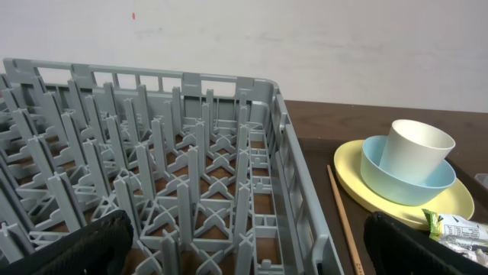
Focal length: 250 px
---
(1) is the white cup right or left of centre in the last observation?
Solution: Right
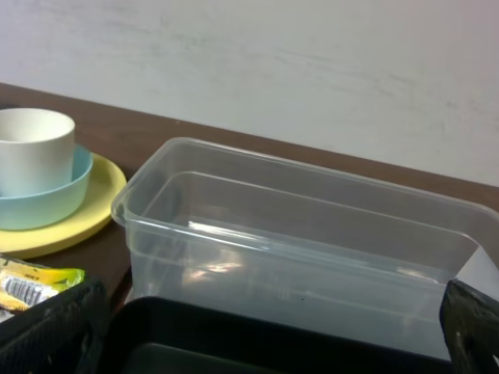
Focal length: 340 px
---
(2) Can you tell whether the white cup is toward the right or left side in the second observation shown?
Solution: Left
